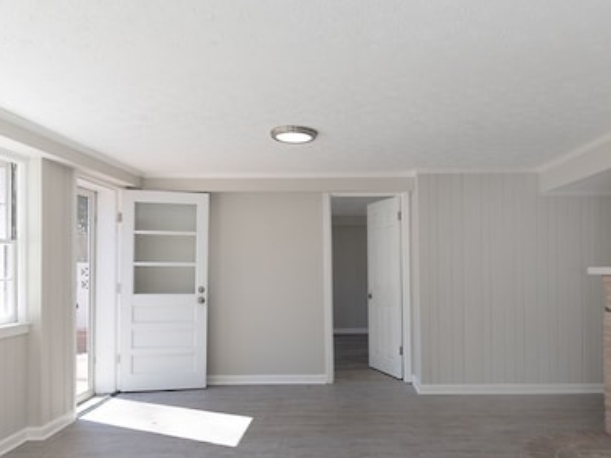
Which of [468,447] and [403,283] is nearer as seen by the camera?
[468,447]

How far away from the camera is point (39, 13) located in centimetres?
202

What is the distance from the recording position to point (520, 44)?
2.18m

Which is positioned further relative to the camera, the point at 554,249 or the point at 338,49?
the point at 554,249

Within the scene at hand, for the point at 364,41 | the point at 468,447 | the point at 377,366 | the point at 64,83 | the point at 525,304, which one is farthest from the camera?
the point at 377,366

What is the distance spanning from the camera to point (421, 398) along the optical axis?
15.1 ft

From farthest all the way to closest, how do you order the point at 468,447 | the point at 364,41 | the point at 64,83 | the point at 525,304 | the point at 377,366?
the point at 377,366
the point at 525,304
the point at 468,447
the point at 64,83
the point at 364,41

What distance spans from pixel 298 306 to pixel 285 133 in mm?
2328

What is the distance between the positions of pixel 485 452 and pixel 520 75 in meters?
2.41

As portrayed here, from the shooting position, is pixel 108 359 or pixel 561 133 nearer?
pixel 561 133

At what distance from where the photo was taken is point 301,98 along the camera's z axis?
291 centimetres

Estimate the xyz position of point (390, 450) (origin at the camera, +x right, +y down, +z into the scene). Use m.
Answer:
(0.59, 1.54, 3.30)

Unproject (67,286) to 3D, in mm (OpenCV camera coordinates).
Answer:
(-1898, 477, 4113)

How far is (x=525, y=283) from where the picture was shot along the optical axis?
4.81m

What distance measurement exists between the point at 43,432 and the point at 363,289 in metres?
6.34

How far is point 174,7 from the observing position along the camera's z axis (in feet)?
6.39

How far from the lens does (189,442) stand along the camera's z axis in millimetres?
3572

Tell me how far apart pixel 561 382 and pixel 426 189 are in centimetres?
236

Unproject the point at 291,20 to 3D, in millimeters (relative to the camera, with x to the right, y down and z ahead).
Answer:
(-47, -812, 2019)

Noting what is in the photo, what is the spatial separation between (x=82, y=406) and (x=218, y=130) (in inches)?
113

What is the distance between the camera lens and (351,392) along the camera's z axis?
490 cm

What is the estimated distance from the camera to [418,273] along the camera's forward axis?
493 cm

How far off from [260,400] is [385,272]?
2.09 meters
